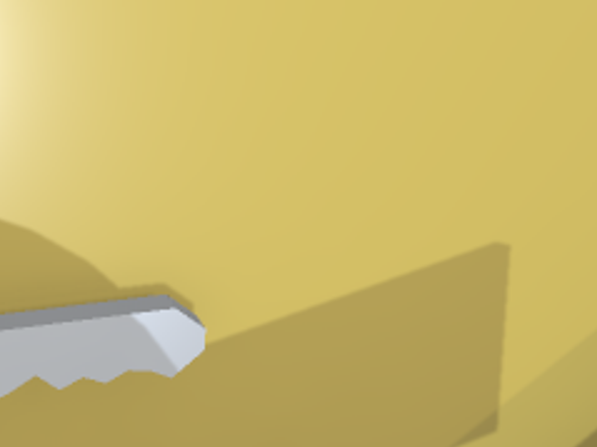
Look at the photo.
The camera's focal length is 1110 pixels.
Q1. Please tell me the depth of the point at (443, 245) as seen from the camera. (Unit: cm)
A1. 11.1 centimetres

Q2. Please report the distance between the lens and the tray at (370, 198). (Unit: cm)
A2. 10.5 centimetres

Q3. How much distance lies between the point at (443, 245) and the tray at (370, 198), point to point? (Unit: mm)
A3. 11 millimetres

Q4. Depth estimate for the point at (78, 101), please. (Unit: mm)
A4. 89 millimetres

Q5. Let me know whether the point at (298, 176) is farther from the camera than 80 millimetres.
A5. yes

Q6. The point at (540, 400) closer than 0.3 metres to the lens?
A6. yes

